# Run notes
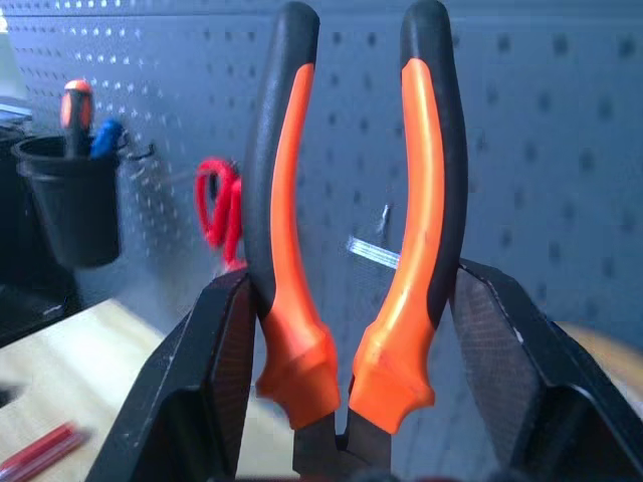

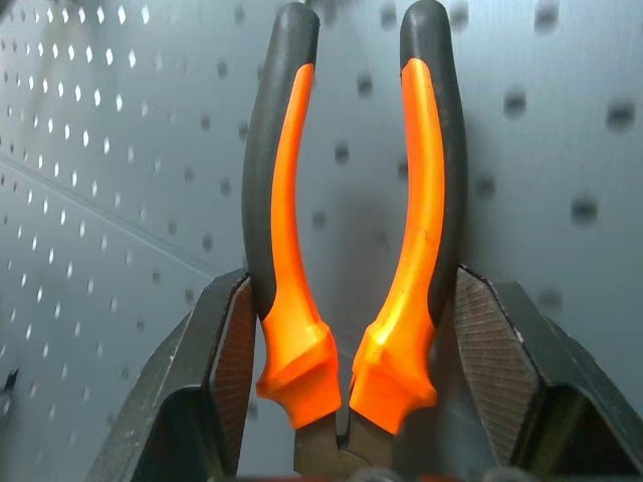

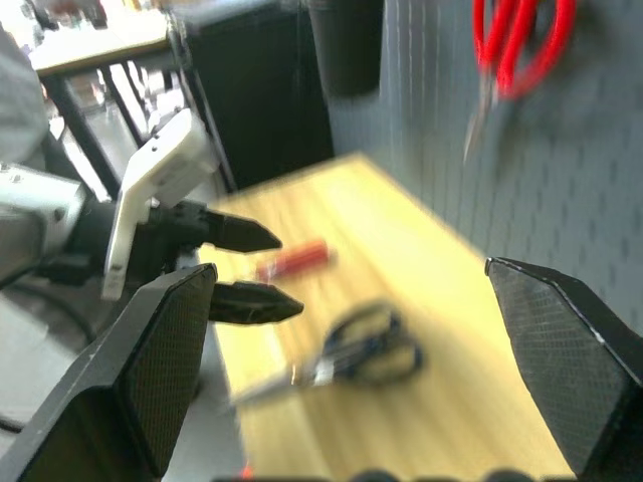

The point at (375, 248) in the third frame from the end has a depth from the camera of 26.2 centimeters.
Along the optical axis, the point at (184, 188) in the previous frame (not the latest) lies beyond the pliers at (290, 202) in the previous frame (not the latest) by 8.0 centimeters.
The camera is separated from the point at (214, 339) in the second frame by 6.8 centimeters.
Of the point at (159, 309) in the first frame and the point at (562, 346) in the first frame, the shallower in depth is the point at (562, 346) in the first frame.
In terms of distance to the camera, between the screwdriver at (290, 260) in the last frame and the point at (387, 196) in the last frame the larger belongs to the point at (387, 196) in the last frame.
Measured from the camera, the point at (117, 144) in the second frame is 19.4 centimeters away.
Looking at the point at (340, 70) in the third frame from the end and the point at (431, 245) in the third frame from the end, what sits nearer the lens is the point at (431, 245) in the third frame from the end.
